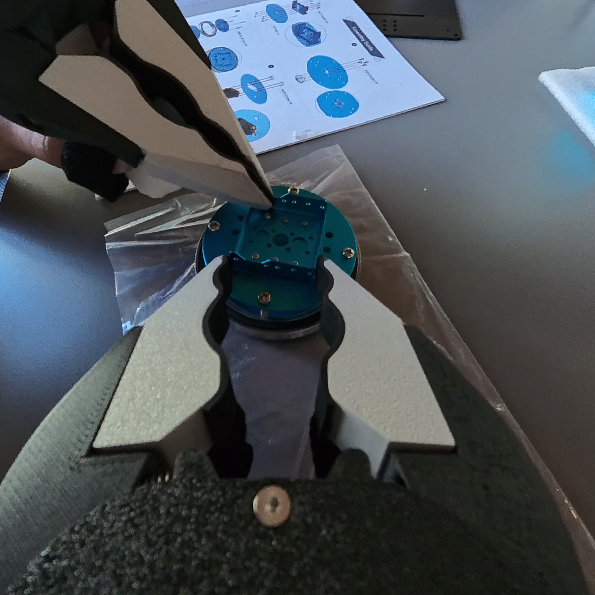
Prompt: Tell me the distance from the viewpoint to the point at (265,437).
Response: 5.9 inches from the camera.

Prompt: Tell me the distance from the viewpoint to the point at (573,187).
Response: 9.0 inches from the camera.

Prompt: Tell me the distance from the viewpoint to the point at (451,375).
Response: 3.2 inches from the camera.

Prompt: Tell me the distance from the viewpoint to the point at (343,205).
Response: 8.4 inches from the camera.

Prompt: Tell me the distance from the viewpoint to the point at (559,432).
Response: 6.3 inches from the camera.

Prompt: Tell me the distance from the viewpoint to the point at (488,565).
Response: 1.8 inches from the camera.

